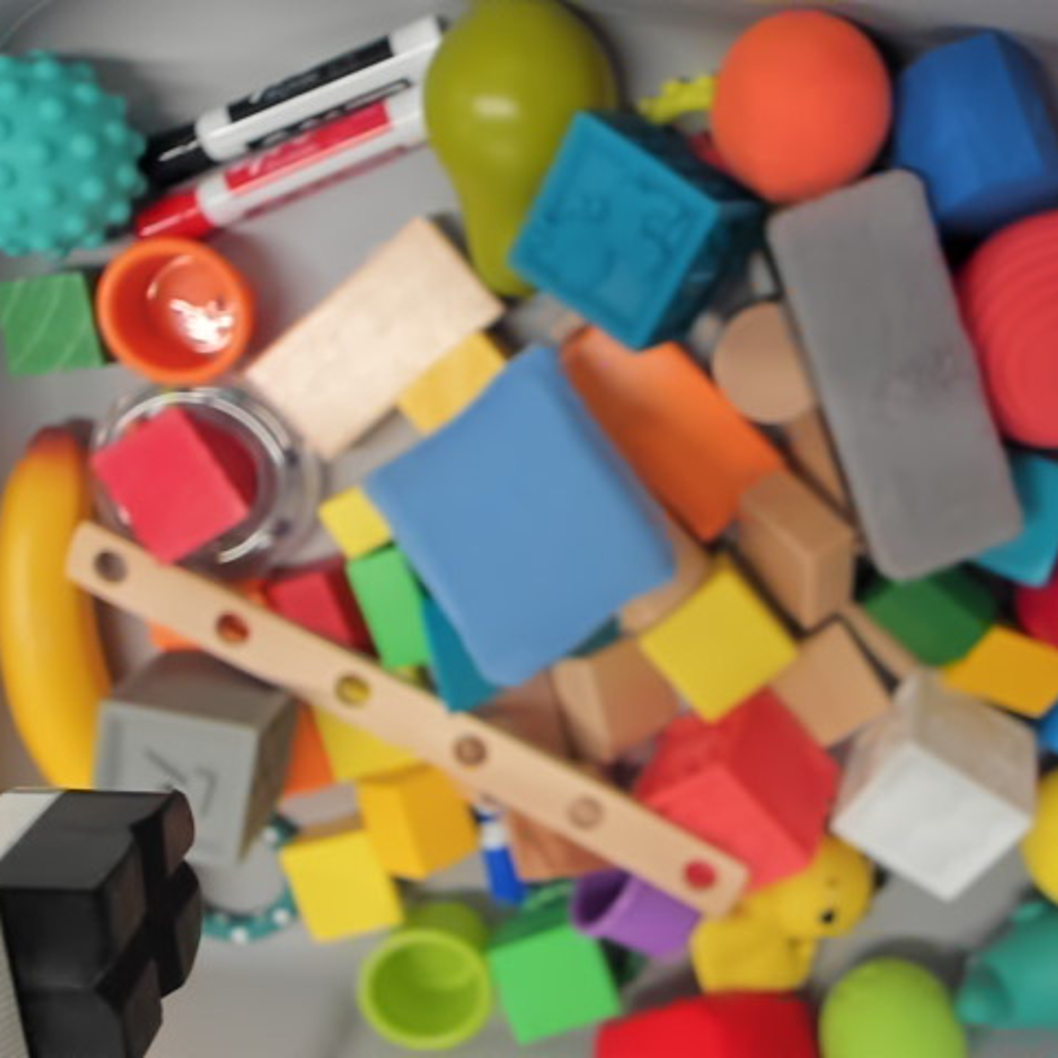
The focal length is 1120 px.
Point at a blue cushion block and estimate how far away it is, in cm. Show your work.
Location: (527, 527)
Opposite edges: (425, 583), (618, 455)
Apparent size = sqrt((618 - 425)^2 + (583 - 455)^2) = 232 px
True size: about 7.7 cm
Depth = focal length * true size / apparent size = 1120 * 7.7 / 232 = 37.2 cm
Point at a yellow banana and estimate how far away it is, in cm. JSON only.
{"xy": [42, 616], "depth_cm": 42.4}
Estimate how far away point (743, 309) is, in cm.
42.7
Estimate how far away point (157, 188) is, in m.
0.42
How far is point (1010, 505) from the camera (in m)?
0.38
